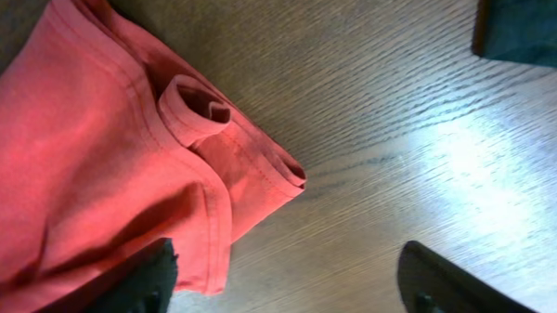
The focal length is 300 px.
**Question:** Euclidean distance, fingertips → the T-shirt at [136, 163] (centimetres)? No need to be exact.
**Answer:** That's about 11 cm.

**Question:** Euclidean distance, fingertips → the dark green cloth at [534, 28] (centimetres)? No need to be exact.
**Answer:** That's about 17 cm.

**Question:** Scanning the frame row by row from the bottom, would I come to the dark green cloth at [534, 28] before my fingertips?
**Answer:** No.

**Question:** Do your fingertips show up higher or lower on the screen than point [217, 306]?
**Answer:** The fingertips are higher in the camera image.

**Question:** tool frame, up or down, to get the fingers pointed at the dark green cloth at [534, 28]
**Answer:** It's up in the gripper's frame.

